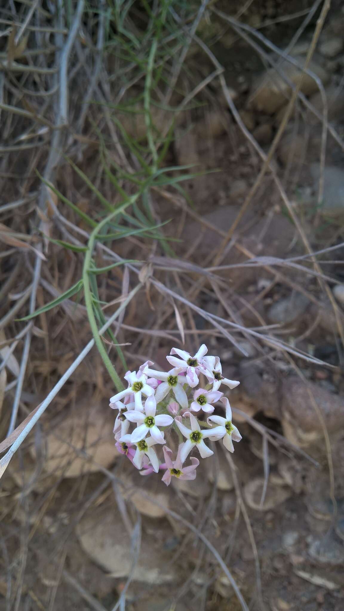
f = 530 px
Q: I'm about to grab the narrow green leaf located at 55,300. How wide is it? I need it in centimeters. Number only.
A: 0.3
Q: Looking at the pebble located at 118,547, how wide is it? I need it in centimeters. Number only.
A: 3.7
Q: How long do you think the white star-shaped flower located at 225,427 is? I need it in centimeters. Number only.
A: 1.8
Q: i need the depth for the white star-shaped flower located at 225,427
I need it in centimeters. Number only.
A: 17.5
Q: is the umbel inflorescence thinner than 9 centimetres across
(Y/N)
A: Y
